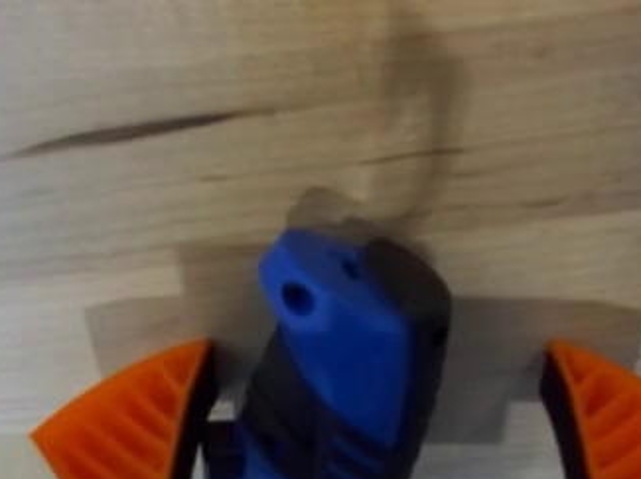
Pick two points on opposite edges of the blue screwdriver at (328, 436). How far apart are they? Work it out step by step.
Real span ≈ 4.8 cm
Edge pixels: (242, 414), (415, 460)
Span in the image = √((415 − 242)² + (460 − 414)²) = 179 px
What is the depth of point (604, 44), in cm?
15.3
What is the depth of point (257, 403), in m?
0.18
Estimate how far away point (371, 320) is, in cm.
14.9
